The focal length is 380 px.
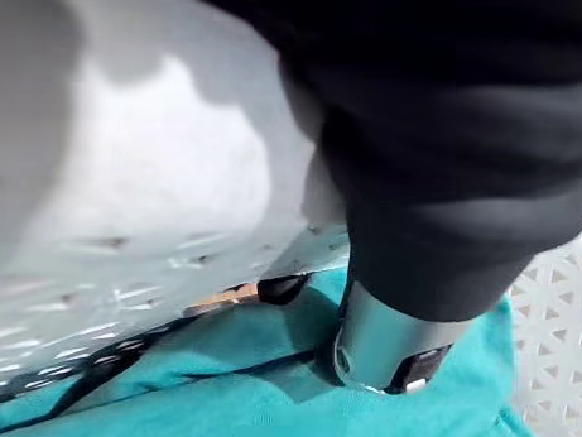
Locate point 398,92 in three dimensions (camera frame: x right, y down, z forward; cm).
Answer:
(1.4, -1.6, 4.8)

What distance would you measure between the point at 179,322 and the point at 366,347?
55 millimetres

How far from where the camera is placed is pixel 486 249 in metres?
0.059

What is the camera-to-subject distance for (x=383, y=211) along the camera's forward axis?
6.1 centimetres

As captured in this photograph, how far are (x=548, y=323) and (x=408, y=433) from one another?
0.100 metres

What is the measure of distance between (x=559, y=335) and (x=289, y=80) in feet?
0.614

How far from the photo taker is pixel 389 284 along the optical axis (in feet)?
0.234

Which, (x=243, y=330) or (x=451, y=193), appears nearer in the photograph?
(x=451, y=193)

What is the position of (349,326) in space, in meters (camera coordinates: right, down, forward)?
(0.013, 0.025, 0.086)

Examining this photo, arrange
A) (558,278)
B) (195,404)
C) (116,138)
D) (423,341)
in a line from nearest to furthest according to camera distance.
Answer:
(116,138), (423,341), (195,404), (558,278)

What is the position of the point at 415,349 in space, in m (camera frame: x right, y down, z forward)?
(0.026, 0.027, 0.078)

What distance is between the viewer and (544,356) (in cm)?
17.8

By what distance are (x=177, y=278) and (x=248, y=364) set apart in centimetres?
4.3

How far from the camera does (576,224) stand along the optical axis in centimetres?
6.0

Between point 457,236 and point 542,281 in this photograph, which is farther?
point 542,281

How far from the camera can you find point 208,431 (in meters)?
0.100

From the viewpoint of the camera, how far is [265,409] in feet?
0.343

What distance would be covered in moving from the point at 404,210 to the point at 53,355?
0.282ft

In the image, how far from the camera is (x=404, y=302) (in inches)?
2.84

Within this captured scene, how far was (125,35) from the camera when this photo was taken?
0.043m

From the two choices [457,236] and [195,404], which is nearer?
[457,236]

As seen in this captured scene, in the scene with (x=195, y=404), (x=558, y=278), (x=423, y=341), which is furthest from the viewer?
(x=558, y=278)
